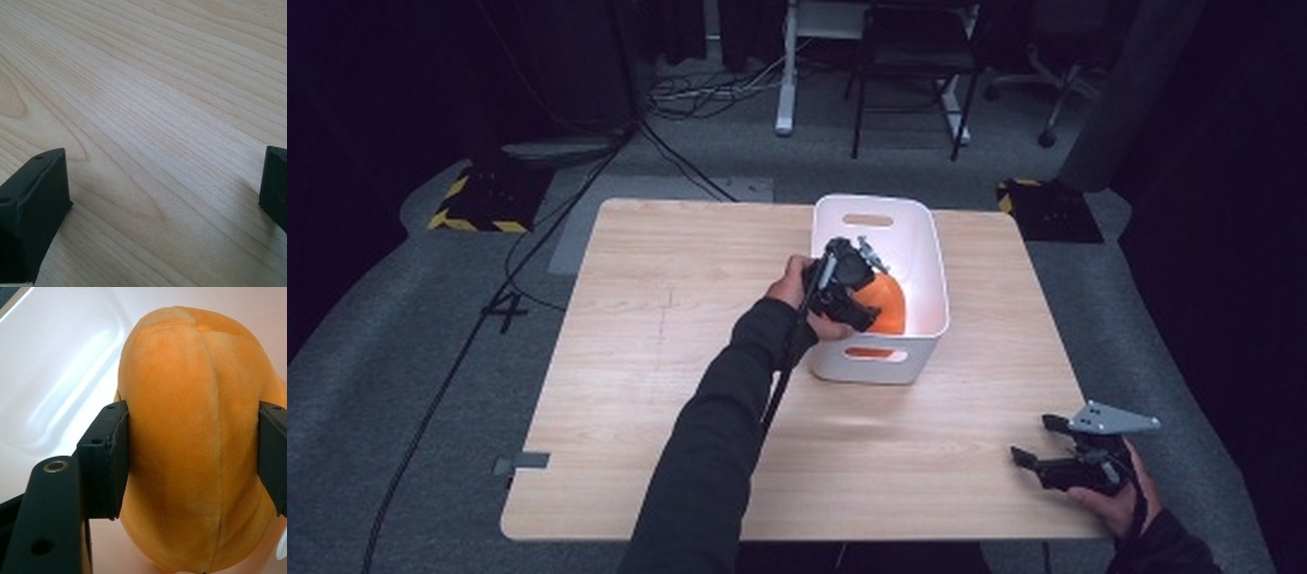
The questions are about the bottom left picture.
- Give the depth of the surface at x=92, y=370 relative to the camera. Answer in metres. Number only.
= 0.291
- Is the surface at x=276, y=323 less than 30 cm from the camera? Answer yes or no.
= yes
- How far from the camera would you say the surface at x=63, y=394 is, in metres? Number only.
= 0.286
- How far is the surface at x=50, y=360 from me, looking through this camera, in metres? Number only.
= 0.269
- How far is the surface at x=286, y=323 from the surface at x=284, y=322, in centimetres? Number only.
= 0.2
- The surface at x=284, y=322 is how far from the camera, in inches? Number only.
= 6.3
